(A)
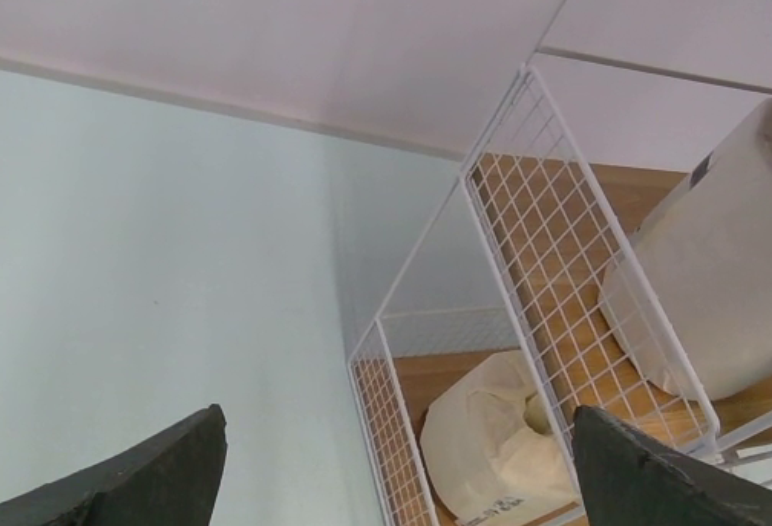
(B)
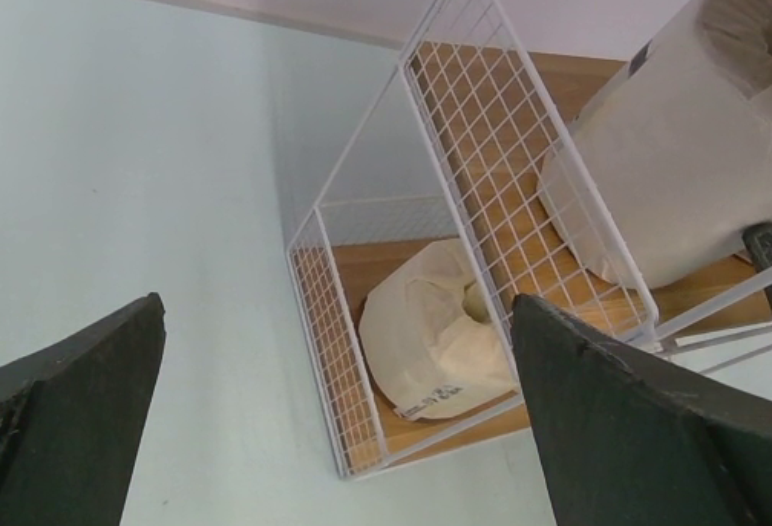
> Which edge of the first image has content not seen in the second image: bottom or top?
top
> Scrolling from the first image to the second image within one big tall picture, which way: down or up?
down
